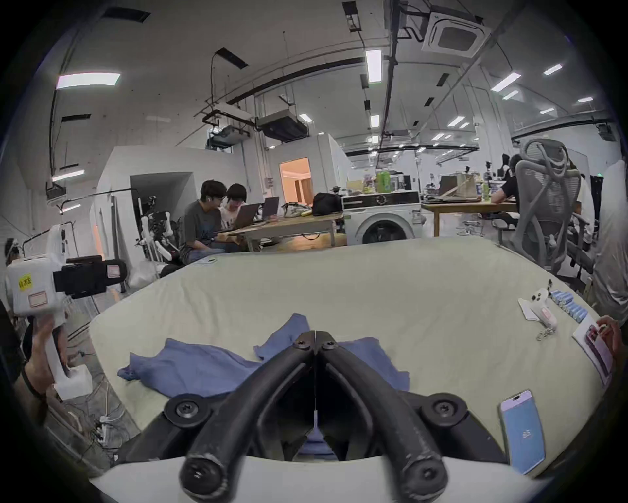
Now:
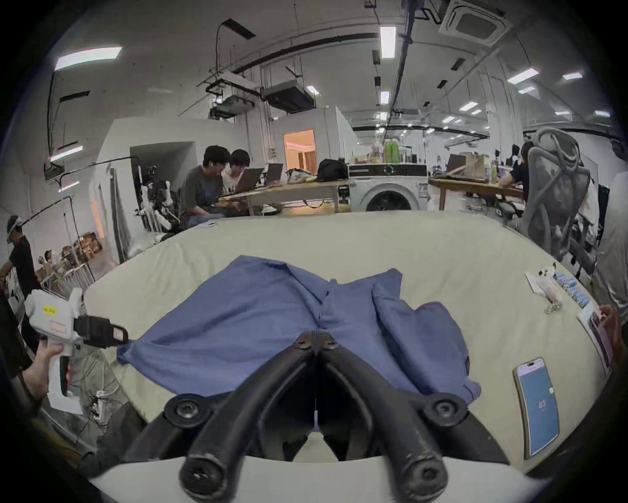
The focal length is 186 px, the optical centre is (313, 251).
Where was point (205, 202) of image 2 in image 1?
[204, 236]
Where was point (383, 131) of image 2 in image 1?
[375, 154]
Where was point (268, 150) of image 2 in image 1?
[265, 180]
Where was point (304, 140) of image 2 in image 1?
[299, 168]
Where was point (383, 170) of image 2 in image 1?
[376, 201]
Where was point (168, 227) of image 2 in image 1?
[169, 258]
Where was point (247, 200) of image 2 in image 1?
[245, 235]
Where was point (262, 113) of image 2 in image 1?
[258, 143]
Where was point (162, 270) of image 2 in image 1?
[165, 309]
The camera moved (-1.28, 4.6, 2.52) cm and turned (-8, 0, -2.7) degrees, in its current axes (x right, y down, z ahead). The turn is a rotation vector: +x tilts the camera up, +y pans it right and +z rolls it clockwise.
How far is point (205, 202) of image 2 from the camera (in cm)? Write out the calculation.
Match in image 1: (204, 236)
Lens distortion: too large to triangulate
Depth by eye ≈ 151.9 cm
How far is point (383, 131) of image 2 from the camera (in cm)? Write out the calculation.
Match in image 1: (375, 154)
Lens distortion: too large to triangulate
Depth by eye ≈ 661.4 cm
